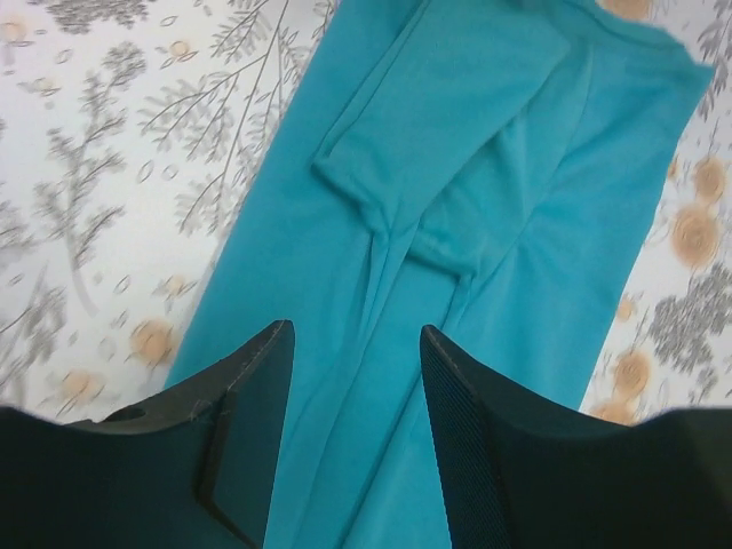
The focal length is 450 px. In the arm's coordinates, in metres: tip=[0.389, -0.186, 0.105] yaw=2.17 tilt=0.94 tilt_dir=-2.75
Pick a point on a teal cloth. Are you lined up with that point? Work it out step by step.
Teal cloth: at (461, 177)
Spot straight below the gripper: (312, 318)
Error right in the image ≈ 0.083 m
Error up in the image ≈ 0.078 m
Image right, in the arm's axes = (cos(yaw), sin(yaw)) = (cos(2.17), sin(2.17)) = (-0.564, 0.826)
Image up, in the arm's axes = (-sin(yaw), cos(yaw)) = (-0.826, -0.564)
Move = error right × image right + error up × image up = 0.083 × (-0.564, 0.826) + 0.078 × (-0.826, -0.564) = (-0.111, 0.025) m
Target = tip + move = (0.389, -0.186) + (-0.111, 0.025) = (0.278, -0.161) m
Length of the move = √((-0.111)² + 0.025²) = 0.114 m
Lined up (within 0.02 m)? 0.114 ≥ 0.02, so no
